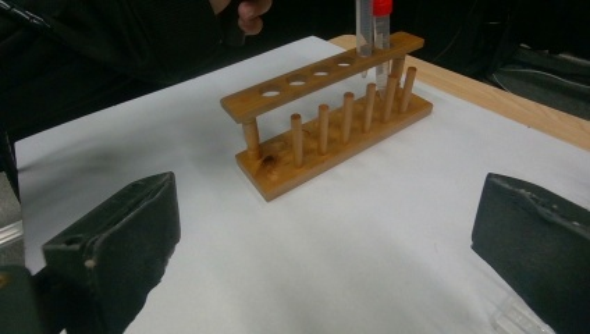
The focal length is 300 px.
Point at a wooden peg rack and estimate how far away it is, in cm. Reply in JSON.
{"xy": [278, 163], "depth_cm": 31.0}
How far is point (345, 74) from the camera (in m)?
0.30
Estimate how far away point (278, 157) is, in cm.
31.7
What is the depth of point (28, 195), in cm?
31.8
